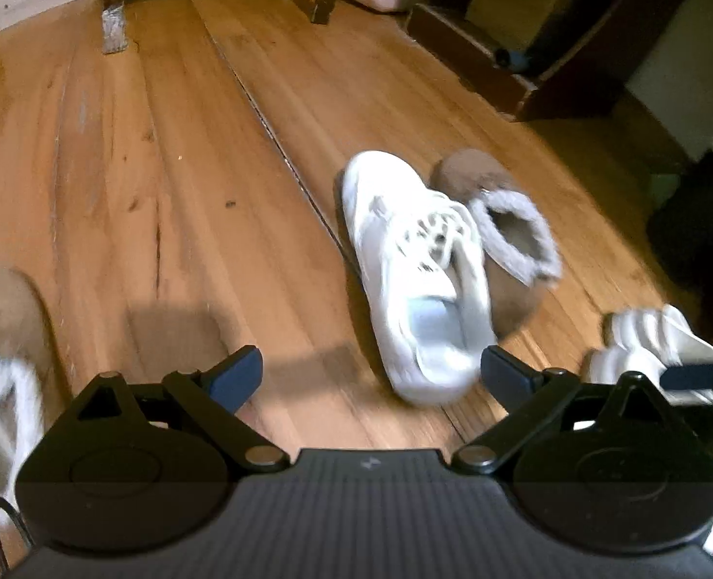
(1) Pixel (148, 242) is how far from the camera? In metres, please.
Solution: 0.291
(2) Can you tell if pixel (260, 17) is more than 0.26 metres away from the camera? Write 1 for yes and 0 for no.
Solution: 1
(3) How much extra depth does pixel (592, 199) have over pixel (243, 552)? In metres, please.
Solution: 0.477
(4) Does pixel (129, 514) lie beyond 0.09 metres of the camera? Write 1 for yes and 0 for no.
Solution: 0
